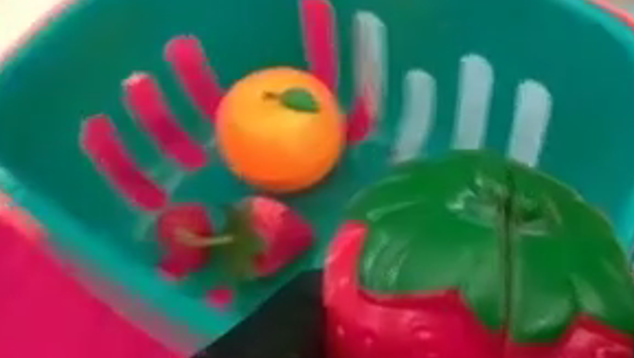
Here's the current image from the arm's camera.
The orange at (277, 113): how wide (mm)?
~52 millimeters
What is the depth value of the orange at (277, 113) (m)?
~0.29 meters
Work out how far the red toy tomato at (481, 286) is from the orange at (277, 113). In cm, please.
~22 centimeters
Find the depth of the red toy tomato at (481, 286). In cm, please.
~8 centimeters
